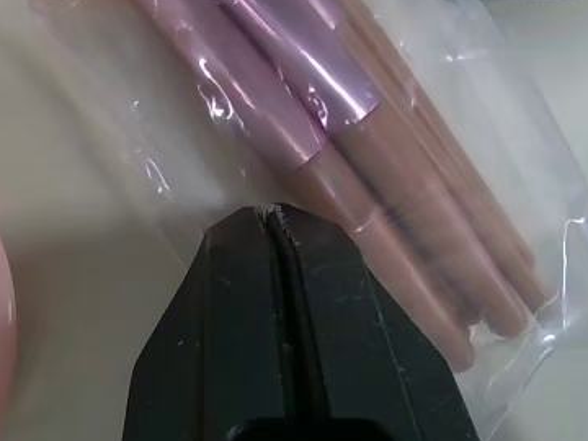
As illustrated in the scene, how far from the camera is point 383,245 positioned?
10.9 centimetres

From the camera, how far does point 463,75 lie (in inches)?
5.37

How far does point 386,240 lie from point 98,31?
57 millimetres

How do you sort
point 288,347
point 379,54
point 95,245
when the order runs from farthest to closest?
1. point 379,54
2. point 95,245
3. point 288,347

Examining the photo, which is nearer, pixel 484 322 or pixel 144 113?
pixel 144 113

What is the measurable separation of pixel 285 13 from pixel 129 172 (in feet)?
0.115

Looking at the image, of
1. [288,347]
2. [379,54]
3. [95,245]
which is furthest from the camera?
[379,54]

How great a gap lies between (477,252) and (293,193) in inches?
1.37

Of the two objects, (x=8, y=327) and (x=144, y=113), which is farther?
(x=144, y=113)

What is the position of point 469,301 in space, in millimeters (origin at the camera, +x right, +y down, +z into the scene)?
(29, 14, 116)

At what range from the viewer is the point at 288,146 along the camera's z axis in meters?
0.101

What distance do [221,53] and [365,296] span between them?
4.7 cm

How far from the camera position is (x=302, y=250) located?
0.258 ft

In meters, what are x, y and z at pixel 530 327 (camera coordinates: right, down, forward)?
(0.042, 0.019, 0.123)

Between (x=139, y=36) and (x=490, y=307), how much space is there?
0.075 meters

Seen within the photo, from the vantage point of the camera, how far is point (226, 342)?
0.064 meters

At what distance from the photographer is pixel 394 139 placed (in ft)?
0.356

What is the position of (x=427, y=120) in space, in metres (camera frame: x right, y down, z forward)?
(0.023, -0.018, 0.115)

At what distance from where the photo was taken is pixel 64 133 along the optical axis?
88mm

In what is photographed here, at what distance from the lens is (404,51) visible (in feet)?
0.423

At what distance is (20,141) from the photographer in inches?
3.35

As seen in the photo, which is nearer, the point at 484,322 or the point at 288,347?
the point at 288,347
